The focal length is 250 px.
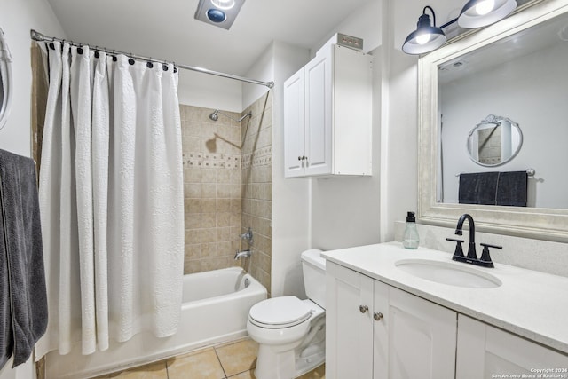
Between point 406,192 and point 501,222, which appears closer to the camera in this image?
point 501,222

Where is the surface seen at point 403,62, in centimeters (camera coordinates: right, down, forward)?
(70, -75, 145)

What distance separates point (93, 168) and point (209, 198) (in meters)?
1.24

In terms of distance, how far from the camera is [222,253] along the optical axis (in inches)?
107

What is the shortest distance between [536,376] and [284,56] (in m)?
2.31

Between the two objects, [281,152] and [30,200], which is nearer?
[30,200]

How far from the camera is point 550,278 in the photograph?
0.86 metres

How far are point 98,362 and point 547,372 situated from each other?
223cm

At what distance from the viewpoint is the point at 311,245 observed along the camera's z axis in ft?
7.36

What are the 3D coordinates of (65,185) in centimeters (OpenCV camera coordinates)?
(-128, -2, 144)

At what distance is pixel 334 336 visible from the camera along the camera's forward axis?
45.0 inches

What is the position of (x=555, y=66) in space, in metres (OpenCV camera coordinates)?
(1.02, -0.46, 0.93)

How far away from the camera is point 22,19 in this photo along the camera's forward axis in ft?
4.08

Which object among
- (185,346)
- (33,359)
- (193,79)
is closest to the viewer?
(33,359)

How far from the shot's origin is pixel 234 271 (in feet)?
8.73

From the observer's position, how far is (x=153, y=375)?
5.36 ft

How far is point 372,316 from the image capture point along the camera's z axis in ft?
3.09

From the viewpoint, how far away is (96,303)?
1.50 meters

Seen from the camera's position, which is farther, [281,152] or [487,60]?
[281,152]

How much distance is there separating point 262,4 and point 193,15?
1.68ft

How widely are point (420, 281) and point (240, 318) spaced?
1.63 meters

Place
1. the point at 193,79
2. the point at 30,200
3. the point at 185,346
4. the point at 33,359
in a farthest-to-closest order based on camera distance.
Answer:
the point at 193,79 > the point at 185,346 > the point at 33,359 > the point at 30,200

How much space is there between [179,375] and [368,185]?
69.7 inches
